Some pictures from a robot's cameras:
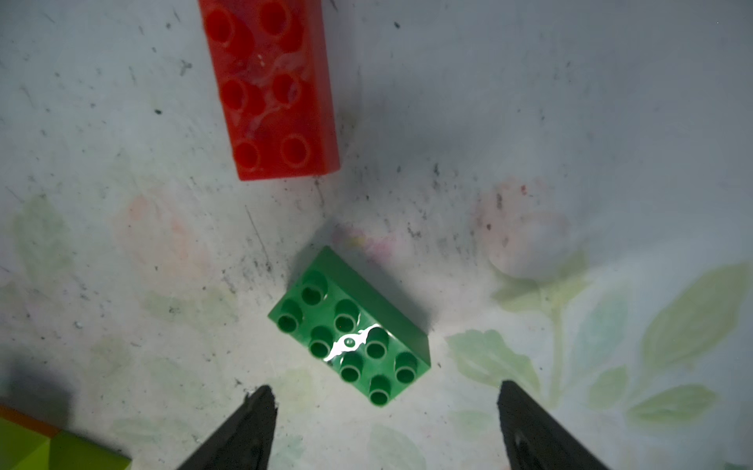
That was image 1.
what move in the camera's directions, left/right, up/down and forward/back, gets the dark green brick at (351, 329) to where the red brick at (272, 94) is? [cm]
left: 2 cm, up: 7 cm, back: 2 cm
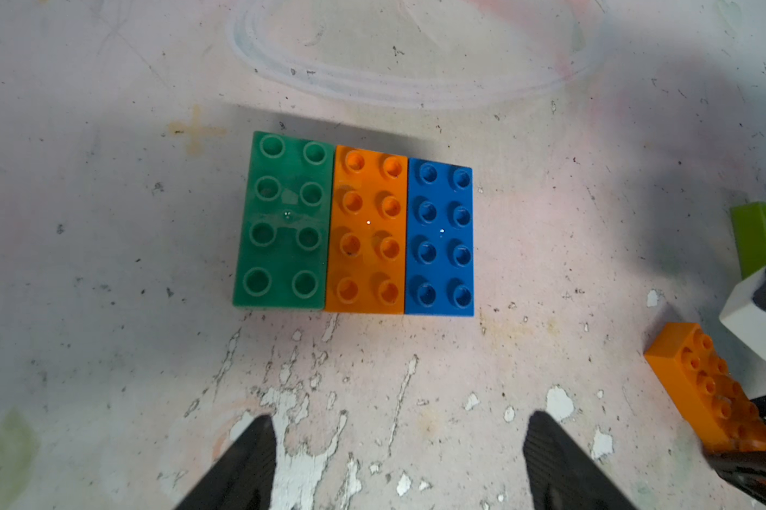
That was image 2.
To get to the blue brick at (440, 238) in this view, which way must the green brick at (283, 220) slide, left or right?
right
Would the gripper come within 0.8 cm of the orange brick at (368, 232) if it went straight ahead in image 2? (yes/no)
no
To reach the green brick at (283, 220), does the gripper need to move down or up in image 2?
up
